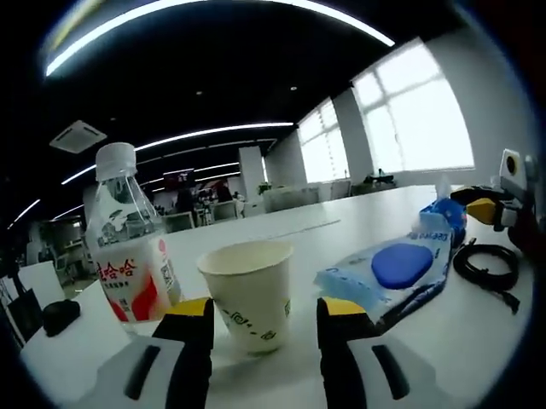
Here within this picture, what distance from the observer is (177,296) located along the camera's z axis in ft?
0.335

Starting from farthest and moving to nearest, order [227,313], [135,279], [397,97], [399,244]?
[397,97] > [399,244] > [227,313] > [135,279]

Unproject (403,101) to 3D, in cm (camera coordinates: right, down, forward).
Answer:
(186.7, -158.6, 165.1)

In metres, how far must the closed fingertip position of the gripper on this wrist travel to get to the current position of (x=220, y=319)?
0.104

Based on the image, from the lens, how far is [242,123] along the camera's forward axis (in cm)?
397.6

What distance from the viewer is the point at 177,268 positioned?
36.1cm

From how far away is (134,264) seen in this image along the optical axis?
0.077m

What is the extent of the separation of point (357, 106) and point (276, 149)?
3.440m

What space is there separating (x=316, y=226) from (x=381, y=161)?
2.576m

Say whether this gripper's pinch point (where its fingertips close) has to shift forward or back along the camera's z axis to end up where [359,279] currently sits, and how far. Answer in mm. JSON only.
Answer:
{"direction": "forward", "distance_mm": 54}

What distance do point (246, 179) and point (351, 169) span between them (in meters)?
3.283

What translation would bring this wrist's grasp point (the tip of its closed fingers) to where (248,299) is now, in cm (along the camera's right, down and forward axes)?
(-1.0, -0.1, -2.8)

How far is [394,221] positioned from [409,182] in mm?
2225

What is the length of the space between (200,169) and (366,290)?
18.837ft

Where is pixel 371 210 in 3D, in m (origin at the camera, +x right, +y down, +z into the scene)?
(0.388, -0.015, 0.621)

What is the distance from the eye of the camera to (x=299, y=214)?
840 millimetres

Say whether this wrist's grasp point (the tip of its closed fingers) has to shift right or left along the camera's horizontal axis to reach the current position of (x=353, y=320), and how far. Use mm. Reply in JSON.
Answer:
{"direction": "right", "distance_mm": 45}

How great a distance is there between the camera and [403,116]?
1734 mm

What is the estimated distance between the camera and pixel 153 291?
3.28 inches

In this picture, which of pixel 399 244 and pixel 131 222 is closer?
pixel 131 222

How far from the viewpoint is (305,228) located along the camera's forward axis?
54.3 cm

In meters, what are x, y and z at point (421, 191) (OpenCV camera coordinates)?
(0.958, -0.145, 0.850)

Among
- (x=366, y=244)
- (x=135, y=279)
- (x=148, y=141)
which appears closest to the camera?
(x=135, y=279)

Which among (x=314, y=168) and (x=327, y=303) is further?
(x=314, y=168)

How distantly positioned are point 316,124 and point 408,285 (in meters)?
4.286

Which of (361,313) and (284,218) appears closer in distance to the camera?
(361,313)

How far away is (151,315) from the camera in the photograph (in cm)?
7.9
